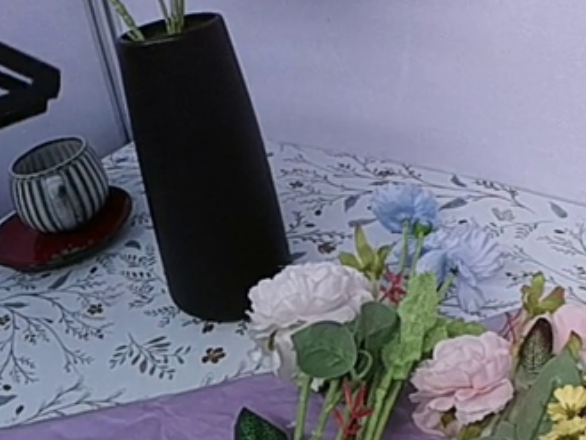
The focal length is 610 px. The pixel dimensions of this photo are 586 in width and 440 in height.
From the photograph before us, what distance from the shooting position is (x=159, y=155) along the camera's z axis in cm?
38.5

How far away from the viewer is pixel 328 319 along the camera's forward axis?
0.32m

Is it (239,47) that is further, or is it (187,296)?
(239,47)

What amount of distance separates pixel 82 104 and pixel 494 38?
55.1 centimetres

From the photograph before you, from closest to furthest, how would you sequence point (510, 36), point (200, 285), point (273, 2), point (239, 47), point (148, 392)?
1. point (148, 392)
2. point (200, 285)
3. point (510, 36)
4. point (273, 2)
5. point (239, 47)

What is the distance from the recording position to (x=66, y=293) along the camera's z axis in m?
0.51

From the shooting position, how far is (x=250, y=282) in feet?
1.40

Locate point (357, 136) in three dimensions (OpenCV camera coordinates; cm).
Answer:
(7.1, -9.2, 66.3)

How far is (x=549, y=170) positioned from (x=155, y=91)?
14.78 inches

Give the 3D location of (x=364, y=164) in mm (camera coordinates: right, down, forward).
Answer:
(77, -60, 651)

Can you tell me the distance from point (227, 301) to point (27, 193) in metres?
0.25

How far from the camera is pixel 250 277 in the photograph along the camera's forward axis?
0.43 meters

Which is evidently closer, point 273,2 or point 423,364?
point 423,364

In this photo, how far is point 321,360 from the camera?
1.002 feet

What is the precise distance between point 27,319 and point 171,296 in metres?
0.14

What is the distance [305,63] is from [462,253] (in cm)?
32.4

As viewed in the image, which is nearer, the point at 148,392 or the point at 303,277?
the point at 303,277

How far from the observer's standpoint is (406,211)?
1.658 ft

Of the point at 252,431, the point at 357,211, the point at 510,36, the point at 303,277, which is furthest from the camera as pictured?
the point at 357,211

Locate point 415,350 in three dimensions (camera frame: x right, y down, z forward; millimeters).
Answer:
(70, 72, 333)

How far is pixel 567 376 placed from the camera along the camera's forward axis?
274mm

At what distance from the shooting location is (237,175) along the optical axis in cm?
39.6
